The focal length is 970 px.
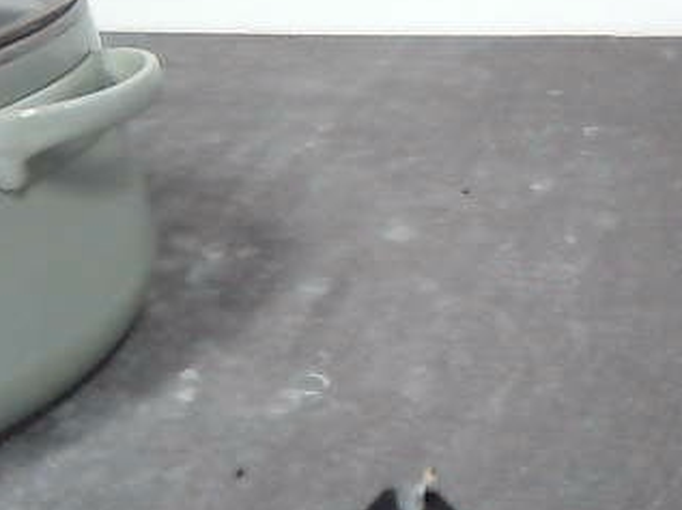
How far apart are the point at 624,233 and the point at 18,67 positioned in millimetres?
275

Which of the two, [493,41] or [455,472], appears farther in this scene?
[493,41]

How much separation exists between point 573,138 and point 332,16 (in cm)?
32.0

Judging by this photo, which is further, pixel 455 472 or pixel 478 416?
pixel 478 416

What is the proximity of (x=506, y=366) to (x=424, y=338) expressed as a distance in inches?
1.54

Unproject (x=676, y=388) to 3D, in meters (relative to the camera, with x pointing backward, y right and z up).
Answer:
(-0.346, 0.123, -0.049)

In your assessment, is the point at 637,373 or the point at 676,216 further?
the point at 676,216

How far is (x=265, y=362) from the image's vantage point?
1.284ft

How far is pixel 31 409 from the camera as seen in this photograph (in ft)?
1.16

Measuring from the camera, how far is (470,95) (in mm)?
643

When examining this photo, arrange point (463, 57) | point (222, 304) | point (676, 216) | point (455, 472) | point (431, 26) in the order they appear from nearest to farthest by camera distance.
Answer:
point (455, 472) < point (222, 304) < point (676, 216) < point (463, 57) < point (431, 26)

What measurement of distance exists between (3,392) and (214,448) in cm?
7.3

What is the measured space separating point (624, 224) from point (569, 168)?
7.3 centimetres

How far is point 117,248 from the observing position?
370mm

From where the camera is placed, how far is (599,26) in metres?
0.75

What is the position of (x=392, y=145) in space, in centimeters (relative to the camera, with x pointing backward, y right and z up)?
(-58.4, 3.1, 6.5)

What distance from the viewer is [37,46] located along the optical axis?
1.098 ft

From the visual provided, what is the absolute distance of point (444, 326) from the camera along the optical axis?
0.40 meters

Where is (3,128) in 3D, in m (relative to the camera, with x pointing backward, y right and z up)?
(-0.307, -0.102, 0.038)

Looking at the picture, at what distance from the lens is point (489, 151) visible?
560mm

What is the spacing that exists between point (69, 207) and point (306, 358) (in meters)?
0.11

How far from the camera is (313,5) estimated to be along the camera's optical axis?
0.83m

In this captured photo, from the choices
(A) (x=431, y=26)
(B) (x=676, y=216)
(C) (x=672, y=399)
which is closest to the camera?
(C) (x=672, y=399)
